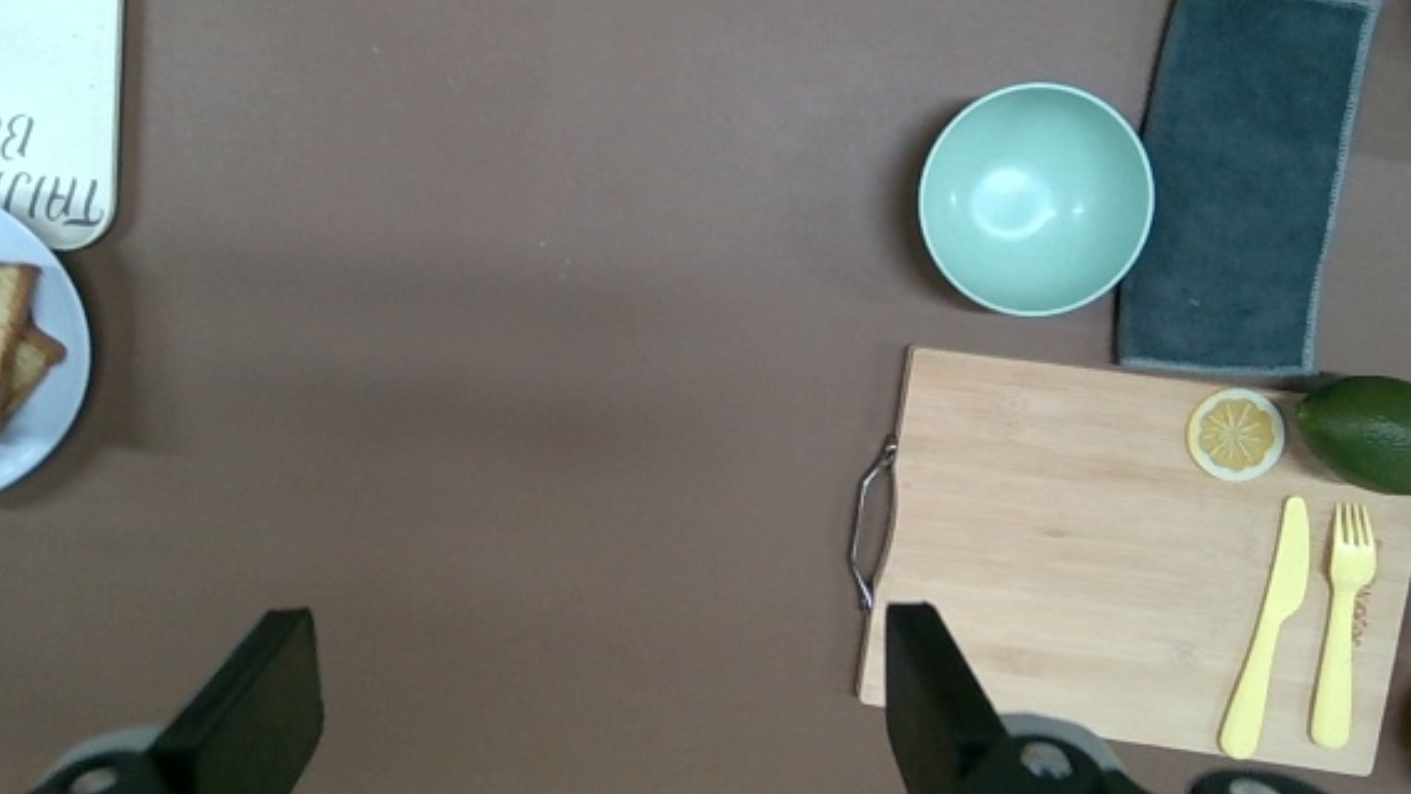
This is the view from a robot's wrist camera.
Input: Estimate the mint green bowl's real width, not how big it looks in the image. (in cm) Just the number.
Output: 13.1
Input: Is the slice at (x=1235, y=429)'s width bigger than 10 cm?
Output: no
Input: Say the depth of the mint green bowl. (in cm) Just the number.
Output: 59.1
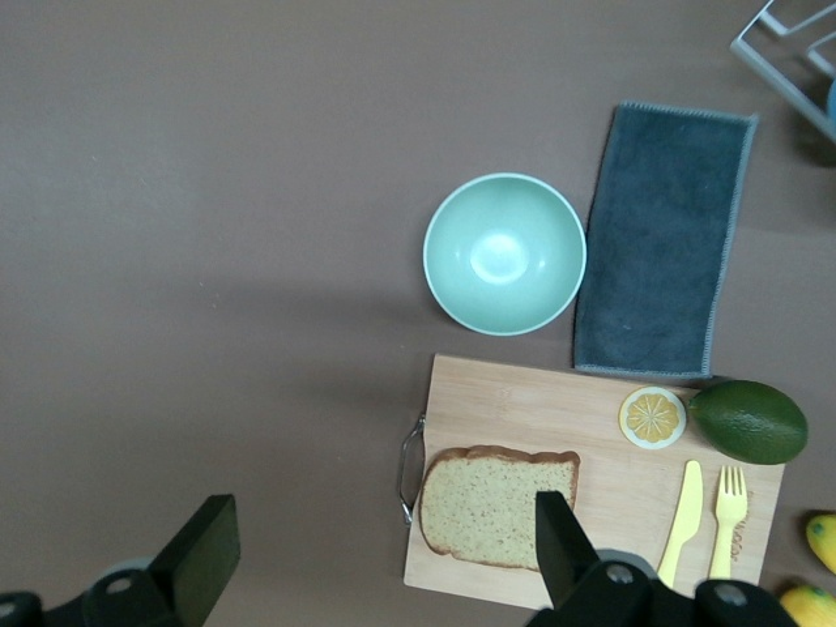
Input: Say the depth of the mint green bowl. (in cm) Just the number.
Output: 45.7
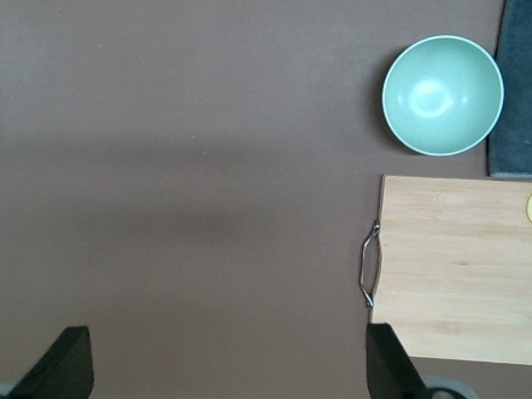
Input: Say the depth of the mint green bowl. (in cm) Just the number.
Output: 55.7
